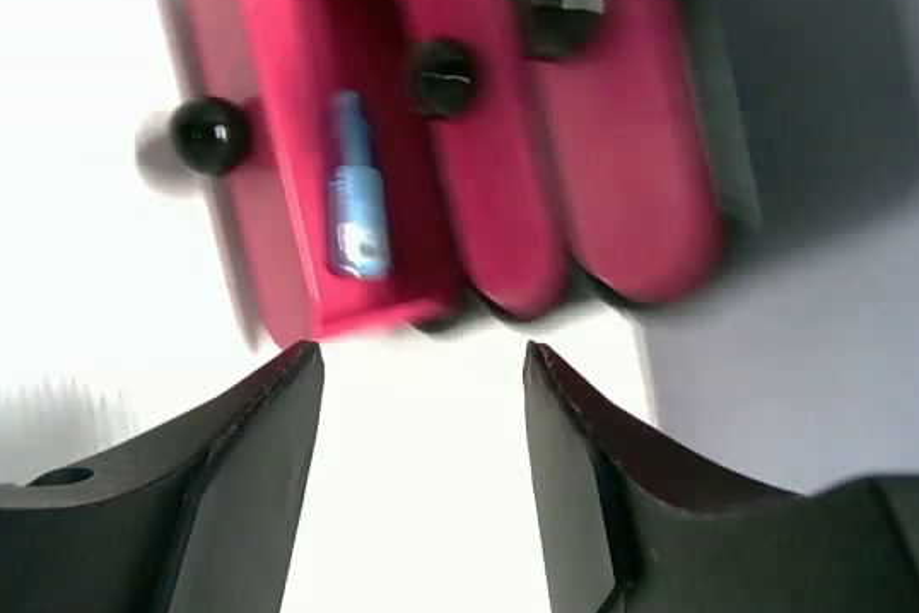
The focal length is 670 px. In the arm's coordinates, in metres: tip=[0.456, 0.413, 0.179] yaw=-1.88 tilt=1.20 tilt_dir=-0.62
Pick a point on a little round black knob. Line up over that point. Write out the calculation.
Little round black knob: pixel (443, 65)
Where the gripper would land: (193, 385)
Offset right in the picture ≈ 0.045 m
Offset up in the picture ≈ 0.110 m
Picture right, in the arm's axes = (cos(yaw), sin(yaw)) = (cos(-1.88), sin(-1.88)) = (-0.304, -0.953)
Picture up, in the arm's axes = (-sin(yaw), cos(yaw)) = (0.953, -0.304)
Move = offset right × picture right + offset up × picture up = 0.045 × (-0.304, -0.953) + 0.110 × (0.953, -0.304) = (0.091, -0.076) m
Goal = tip + move = (0.456, 0.413) + (0.091, -0.076) = (0.547, 0.337) m
Length of the move = √(0.091² + (-0.076)²) = 0.119 m
Lined up already (within 0.02 m)? 0.119 ≥ 0.02, so no
